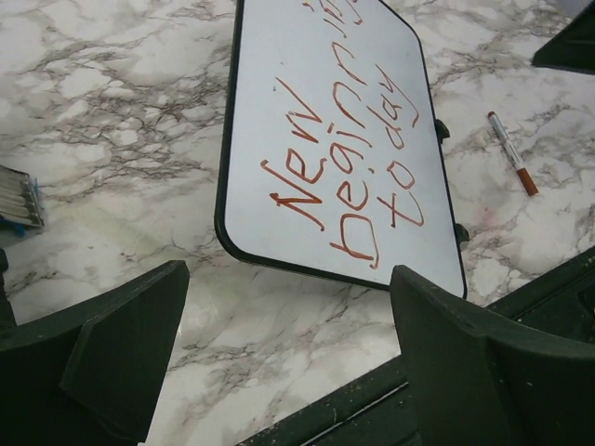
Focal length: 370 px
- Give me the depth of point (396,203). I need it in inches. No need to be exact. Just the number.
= 14
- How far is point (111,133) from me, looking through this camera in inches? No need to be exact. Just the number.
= 17
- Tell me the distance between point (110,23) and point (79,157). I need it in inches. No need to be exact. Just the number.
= 8
